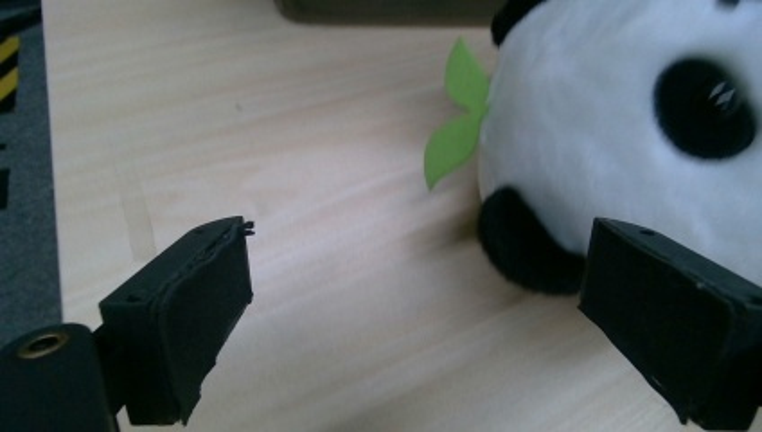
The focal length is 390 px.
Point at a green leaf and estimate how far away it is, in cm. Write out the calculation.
Location: (451, 148)
Opposite edges: (424, 166), (481, 122)
Span in pixels = √((481 − 424)² + (166 − 122)²) = 72 px
Actual span ≈ 2.9 cm
Depth = focal length × actual span / span in pixels = 390 × 2.9 / 72 = 15.7 cm
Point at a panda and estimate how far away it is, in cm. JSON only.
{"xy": [620, 137], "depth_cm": 11.2}
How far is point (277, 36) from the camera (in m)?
0.249
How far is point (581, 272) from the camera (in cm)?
12.1
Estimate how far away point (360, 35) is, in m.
0.256
